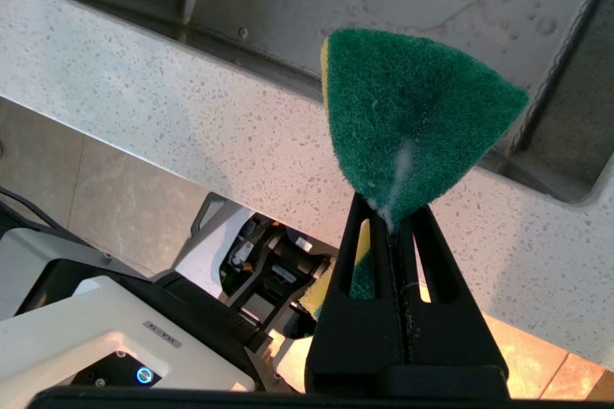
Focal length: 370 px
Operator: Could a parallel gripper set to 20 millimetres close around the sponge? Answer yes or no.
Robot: No
